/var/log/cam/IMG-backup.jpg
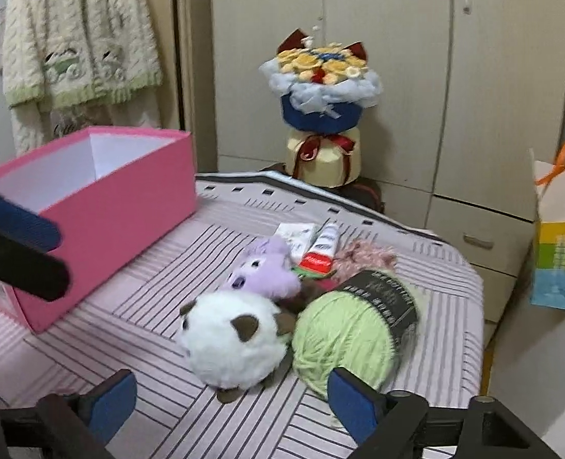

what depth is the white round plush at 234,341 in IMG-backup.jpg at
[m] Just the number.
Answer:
0.249
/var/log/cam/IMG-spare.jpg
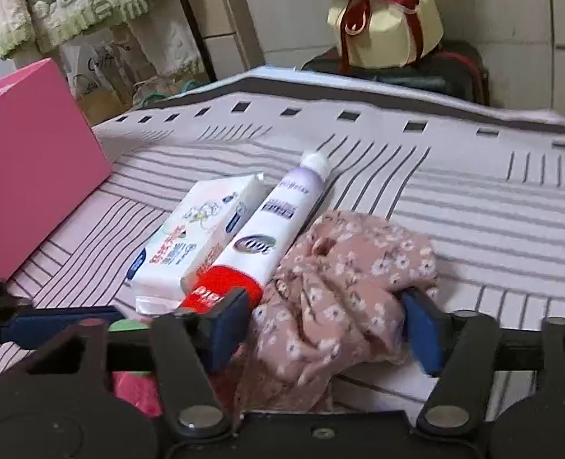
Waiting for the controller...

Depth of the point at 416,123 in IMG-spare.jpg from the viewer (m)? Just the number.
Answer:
0.292
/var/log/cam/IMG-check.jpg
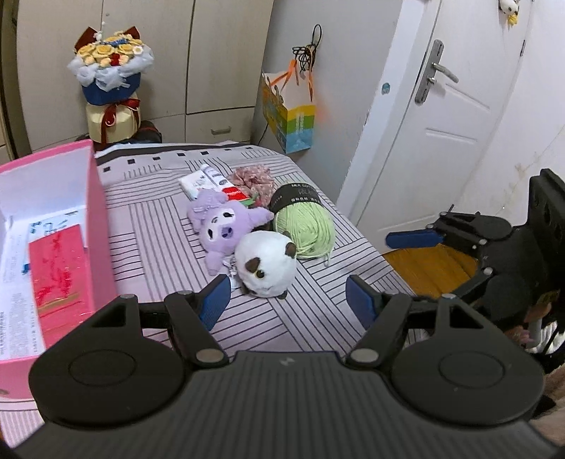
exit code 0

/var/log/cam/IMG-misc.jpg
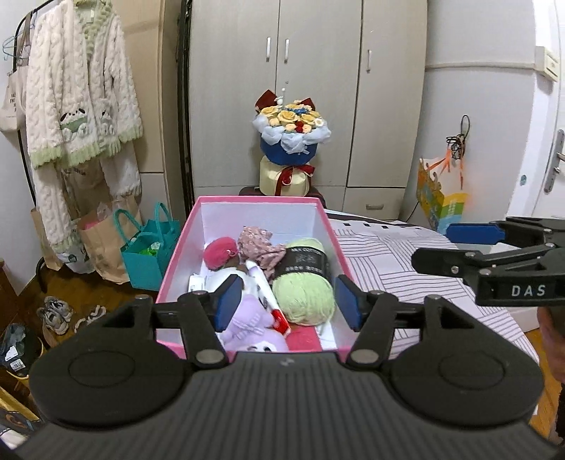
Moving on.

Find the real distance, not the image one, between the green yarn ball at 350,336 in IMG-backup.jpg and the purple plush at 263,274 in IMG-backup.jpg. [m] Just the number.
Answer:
0.103
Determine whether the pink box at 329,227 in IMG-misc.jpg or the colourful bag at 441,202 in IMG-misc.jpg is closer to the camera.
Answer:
pink box
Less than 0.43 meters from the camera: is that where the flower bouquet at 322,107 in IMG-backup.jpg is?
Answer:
nope
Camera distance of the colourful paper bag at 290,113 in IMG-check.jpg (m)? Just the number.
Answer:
0.779
